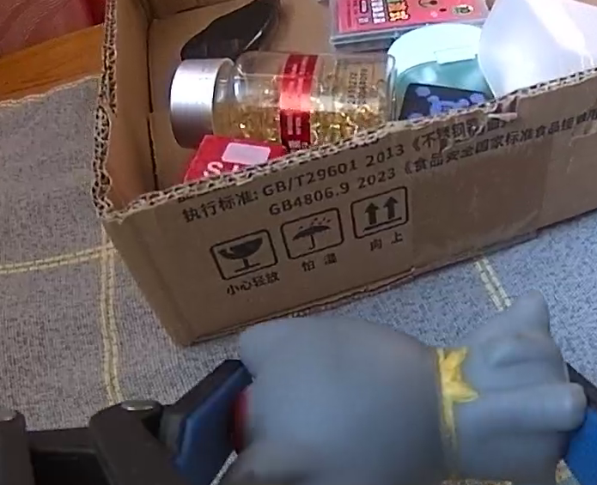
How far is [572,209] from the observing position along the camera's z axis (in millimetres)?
246

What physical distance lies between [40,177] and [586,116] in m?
0.265

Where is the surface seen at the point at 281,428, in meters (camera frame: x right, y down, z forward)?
(-0.004, 0.036, 0.119)

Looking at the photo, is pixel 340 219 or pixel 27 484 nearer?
pixel 27 484

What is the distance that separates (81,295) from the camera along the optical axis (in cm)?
26.9

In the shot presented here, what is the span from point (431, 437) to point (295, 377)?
0.029 meters

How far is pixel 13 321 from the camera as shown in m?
0.261

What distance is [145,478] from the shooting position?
0.081 meters

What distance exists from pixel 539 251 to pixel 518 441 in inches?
5.97

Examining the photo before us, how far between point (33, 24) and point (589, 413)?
537 millimetres

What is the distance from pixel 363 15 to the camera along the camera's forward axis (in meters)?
0.337

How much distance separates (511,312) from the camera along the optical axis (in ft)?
0.421

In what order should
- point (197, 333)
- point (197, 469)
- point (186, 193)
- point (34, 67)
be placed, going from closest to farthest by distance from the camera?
point (197, 469) < point (186, 193) < point (197, 333) < point (34, 67)

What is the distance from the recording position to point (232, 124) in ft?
0.841

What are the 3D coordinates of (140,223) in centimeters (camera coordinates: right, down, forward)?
(-4.9, -0.6, 19.2)

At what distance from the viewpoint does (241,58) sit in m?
0.259

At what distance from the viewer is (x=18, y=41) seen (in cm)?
51.8

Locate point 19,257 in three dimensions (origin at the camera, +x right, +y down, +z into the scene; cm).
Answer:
(-13.4, 0.8, 28.6)

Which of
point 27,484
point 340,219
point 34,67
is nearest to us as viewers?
point 27,484

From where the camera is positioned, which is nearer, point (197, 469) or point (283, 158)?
point (197, 469)

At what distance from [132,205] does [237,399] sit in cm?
8.4

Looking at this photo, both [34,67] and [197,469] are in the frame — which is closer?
[197,469]

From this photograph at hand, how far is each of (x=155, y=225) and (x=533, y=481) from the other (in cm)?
13.0
